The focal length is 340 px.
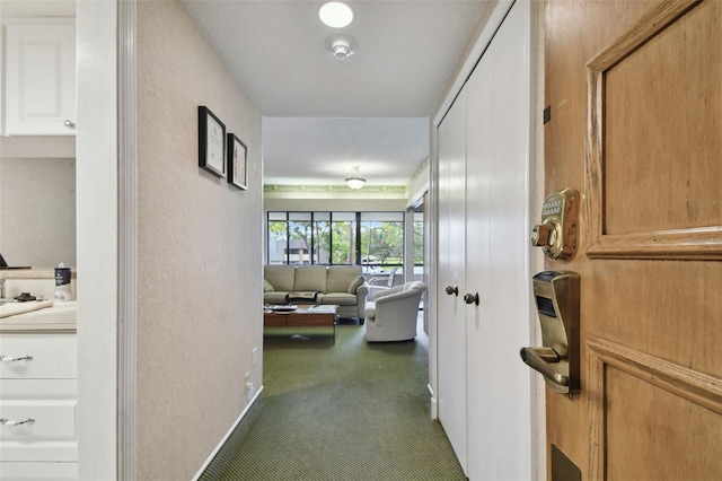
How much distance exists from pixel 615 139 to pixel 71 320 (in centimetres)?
167

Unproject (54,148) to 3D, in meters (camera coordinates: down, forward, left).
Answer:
(-0.45, 1.69, 1.51)

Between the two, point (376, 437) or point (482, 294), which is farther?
point (376, 437)

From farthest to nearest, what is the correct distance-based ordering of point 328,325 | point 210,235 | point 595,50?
point 328,325 → point 210,235 → point 595,50

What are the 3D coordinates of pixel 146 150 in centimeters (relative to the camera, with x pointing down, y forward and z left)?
(-33, 125, 79)

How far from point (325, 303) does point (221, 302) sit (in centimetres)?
370

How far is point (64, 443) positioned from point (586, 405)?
5.52ft

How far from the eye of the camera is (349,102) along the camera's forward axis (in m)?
2.46

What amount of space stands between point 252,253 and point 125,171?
1.43 meters

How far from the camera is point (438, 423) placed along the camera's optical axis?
2301 millimetres

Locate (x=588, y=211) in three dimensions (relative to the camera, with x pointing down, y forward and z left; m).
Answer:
(-0.04, 0.49, -0.33)

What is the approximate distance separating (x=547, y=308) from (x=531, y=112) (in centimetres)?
71

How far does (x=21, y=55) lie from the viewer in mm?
1527

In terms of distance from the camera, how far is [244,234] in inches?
92.4

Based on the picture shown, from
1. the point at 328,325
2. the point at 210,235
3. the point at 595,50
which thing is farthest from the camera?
the point at 328,325

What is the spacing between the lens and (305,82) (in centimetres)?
218

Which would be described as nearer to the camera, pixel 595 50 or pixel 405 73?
pixel 595 50

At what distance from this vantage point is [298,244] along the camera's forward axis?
7.35 metres

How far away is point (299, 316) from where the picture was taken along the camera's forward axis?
4.43 metres

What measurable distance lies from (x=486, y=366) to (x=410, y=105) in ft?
6.16

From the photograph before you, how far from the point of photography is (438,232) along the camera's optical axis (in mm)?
2395

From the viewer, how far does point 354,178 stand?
528 cm
